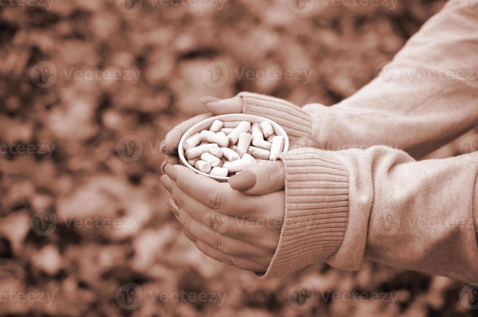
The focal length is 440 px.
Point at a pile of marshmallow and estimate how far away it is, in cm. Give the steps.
Position in the image: (233, 147)
Edges: (185, 154), (284, 140)
Size in the image = sqrt((284 - 185)^2 + (154 - 140)^2) = 100 px
Physical size ≈ 7.9 cm
Depth = focal length * physical size / size in the image = 440 * 7.9 / 100 = 34.8 cm
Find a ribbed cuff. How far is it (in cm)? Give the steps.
Position in the image: (310, 210)
Edges: (296, 270), (324, 150)
Size in the image = sqrt((324 - 296)^2 + (270 - 150)^2) = 123 px
Physical size ≈ 8.5 cm
Depth = focal length * physical size / size in the image = 440 * 8.5 / 123 = 30.4 cm
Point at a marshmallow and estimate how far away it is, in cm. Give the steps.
Position in the image: (240, 164)
Edges: (223, 167), (254, 159)
Size in the image = sqrt((254 - 223)^2 + (167 - 159)^2) = 32 px
Physical size ≈ 2.4 cm
Depth = focal length * physical size / size in the image = 440 * 2.4 / 32 = 33.0 cm
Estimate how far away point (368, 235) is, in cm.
31.6
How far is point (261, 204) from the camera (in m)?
0.301
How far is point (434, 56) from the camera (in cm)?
43.0
